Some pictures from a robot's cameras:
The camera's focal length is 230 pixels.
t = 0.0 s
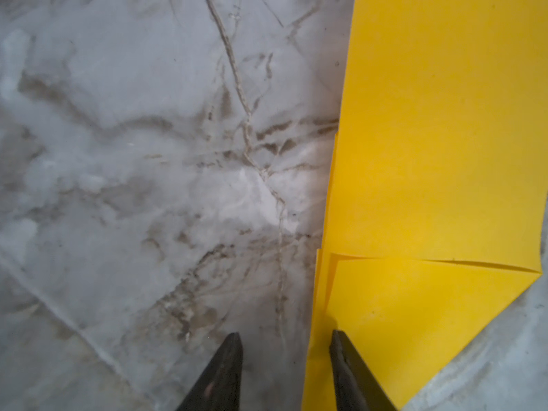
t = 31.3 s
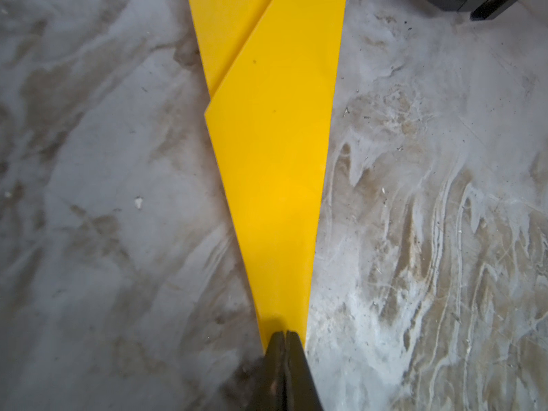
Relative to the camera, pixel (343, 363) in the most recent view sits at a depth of 0.103 m.
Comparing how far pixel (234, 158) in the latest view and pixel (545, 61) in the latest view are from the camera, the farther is pixel (545, 61) in the latest view.
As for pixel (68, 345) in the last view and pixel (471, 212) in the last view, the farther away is pixel (471, 212) in the last view.
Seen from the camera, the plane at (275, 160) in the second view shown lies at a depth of 0.090 m.
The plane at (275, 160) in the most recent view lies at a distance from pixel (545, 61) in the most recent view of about 0.282 m.
